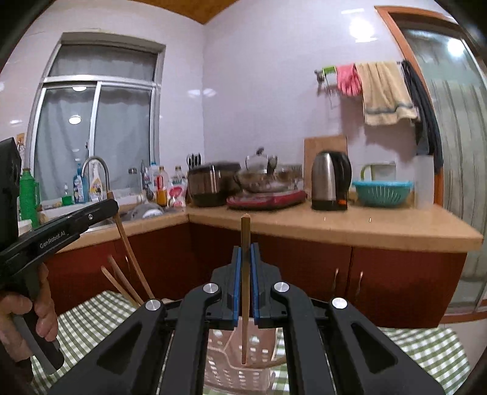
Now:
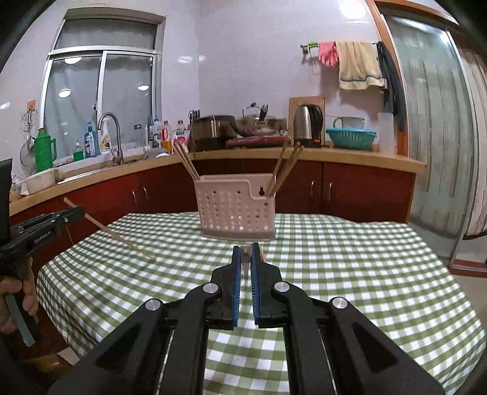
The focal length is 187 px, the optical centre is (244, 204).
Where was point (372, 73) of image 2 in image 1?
[402, 101]
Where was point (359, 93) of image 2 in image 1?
[387, 128]
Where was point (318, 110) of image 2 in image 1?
[344, 160]
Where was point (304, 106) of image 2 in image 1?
[326, 154]
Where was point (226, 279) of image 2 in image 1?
on the gripper
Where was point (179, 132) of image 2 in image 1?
[175, 181]
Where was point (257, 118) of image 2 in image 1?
[265, 170]
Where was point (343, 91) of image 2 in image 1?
[368, 127]
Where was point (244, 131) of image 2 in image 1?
[249, 186]
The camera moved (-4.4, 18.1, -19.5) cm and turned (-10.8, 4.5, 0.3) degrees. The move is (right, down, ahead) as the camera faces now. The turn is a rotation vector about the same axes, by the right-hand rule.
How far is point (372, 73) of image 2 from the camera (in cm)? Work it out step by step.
Same point in image 1: (402, 101)
Lens distortion: too large to triangulate
Depth by eye ≈ 67.3 cm
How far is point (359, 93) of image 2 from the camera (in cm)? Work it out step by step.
Same point in image 1: (387, 128)
Lens distortion: too large to triangulate
Depth by eye ≈ 84.7 cm
